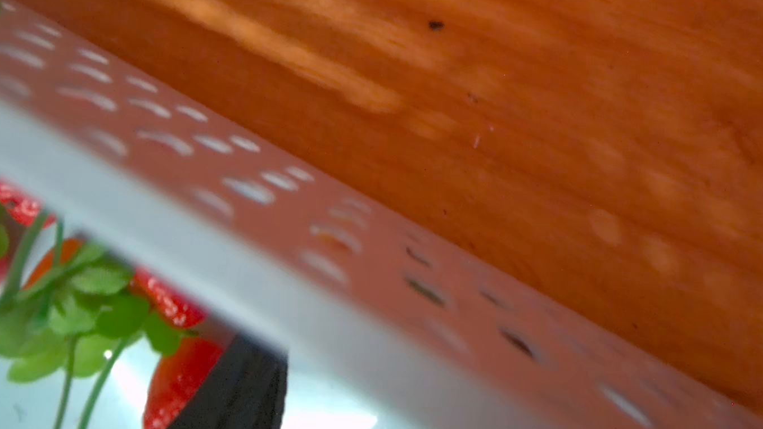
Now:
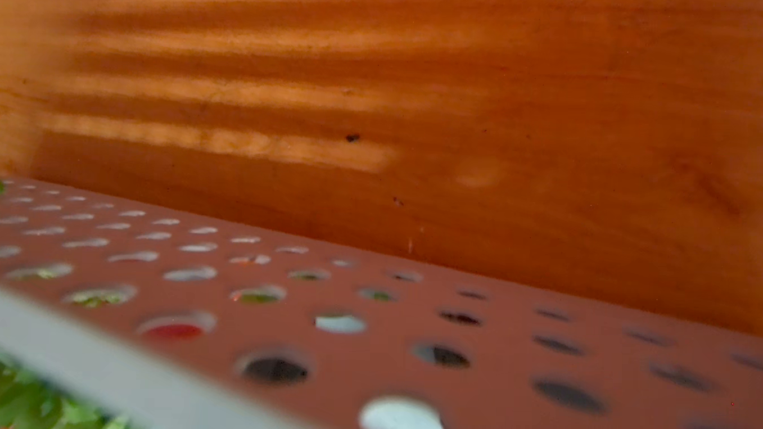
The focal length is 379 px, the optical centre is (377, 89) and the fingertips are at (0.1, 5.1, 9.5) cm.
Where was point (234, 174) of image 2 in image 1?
[280, 27]
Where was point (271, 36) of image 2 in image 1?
out of view
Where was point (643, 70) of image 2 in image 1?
[719, 36]
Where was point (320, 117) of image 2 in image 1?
out of view
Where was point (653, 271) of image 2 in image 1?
[682, 197]
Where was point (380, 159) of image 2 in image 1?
[462, 54]
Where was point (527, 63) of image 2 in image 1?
[626, 1]
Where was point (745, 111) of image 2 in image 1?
out of view
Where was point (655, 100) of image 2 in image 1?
[721, 63]
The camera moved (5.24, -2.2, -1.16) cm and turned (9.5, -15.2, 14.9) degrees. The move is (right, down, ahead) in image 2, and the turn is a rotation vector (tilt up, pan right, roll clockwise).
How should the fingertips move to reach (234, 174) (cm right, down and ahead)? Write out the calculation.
Match in image 1: (280, 27)
Lens distortion: small
Corrected for the turn = (280, 27) rotated by (-9.5, 15.2, -14.9) degrees = (378, 104)
Disparity in x = 378 - 234 = 144 px
Pixels from centre = 378 - 377 = 1 px
Depth = (focal length × move right - pixels from centre × move ahead) / disparity = (379 × 5.24 - 1 × (-1.16)) / 144 = (1985.96 - (-1.16)) / 144 = 1987.12 / 144 = 13.8 cm
Right of the camera ≈ -5.2 cm
Down from the camera ≈ 2.9 cm
From the fingertips = (right, down, depth) - fingertips = (-5.2, 2.9, 13.8) - (0.1, 5.1, 9.5) = (-5.3, -2.2, 4.3) cm
Would closing now pinch that exact spot? no
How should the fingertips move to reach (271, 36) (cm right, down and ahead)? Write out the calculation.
Match in image 1: out of view, so can't triangulate
Depth by eye ≈ 14.1 cm
Right of the camera ≈ -3.9 cm
Down from the camera ≈ -1.8 cm
From the fingertips = (right, down, depth) - fingertips = (-3.9, -1.8, 14.1) - (0.1, 5.1, 9.5) = (-4.0, -6.9, 4.6) cm
Would closing now pinch that exact spot? no
